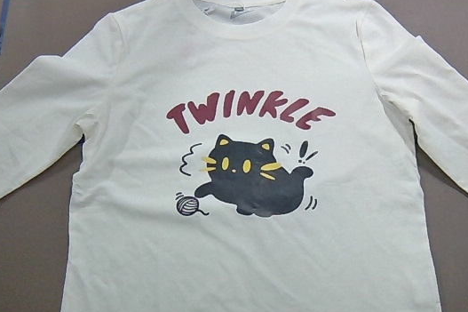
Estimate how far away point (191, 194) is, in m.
0.866
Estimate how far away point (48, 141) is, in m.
0.888
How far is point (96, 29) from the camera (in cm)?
95.6
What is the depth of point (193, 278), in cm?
82.6
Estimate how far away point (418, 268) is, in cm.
83.0
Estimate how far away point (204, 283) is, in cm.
82.5
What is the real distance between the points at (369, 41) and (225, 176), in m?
0.315
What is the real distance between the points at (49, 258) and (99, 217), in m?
0.085
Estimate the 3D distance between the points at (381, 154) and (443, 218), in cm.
12.6
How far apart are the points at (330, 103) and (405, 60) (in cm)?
13.3
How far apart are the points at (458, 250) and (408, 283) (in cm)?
9.0
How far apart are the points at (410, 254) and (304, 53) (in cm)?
34.8
